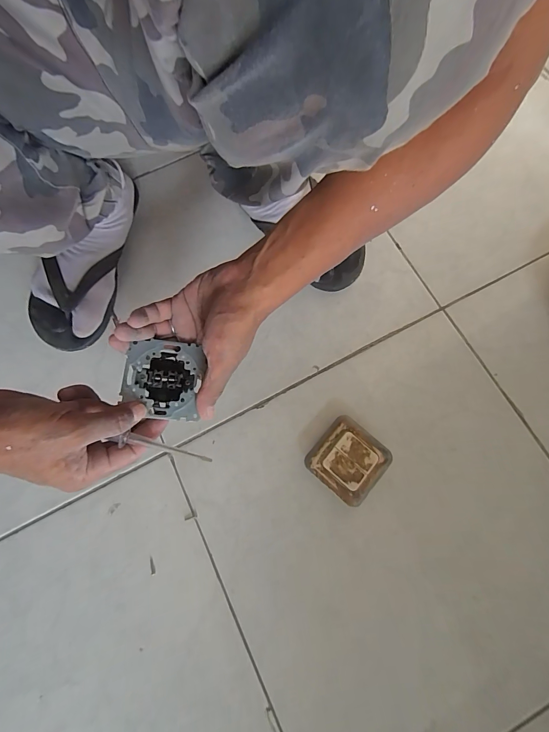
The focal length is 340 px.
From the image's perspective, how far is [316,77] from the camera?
0.386ft

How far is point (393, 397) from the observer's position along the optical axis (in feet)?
1.424

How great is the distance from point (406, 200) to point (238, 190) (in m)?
0.185

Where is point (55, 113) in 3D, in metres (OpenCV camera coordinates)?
(-0.173, -0.201, 0.265)

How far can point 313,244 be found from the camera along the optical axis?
10.55 inches

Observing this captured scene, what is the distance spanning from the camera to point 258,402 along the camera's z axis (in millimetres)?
439

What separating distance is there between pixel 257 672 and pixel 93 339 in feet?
1.407

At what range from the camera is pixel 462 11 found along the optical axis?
0.311ft

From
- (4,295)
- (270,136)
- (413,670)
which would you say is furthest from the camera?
(4,295)

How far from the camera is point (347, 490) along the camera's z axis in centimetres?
38.8

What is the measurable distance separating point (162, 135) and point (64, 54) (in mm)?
103

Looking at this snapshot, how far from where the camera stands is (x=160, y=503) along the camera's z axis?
0.420 m

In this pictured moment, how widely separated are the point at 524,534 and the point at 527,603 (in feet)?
0.220

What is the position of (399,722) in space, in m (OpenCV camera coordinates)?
(0.125, 0.354, 0.357)

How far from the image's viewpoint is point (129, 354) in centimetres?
31.0

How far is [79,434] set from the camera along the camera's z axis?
0.813 feet

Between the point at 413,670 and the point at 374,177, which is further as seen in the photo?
the point at 413,670

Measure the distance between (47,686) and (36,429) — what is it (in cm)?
33.9

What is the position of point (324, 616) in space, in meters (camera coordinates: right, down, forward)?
(0.055, 0.270, 0.384)

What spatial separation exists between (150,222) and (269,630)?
0.554 m

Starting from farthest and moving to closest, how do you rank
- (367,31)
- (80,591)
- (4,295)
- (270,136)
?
(4,295)
(80,591)
(270,136)
(367,31)

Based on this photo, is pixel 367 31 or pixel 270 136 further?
pixel 270 136

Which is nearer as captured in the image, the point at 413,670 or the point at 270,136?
the point at 270,136
